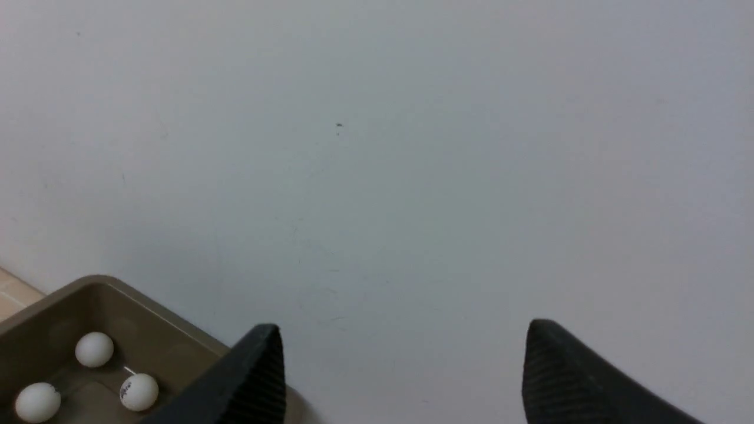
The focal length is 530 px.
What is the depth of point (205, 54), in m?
0.457
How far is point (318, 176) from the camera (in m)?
0.474
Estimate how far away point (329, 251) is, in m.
0.508
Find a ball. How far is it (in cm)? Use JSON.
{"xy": [95, 348], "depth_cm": 61.6}
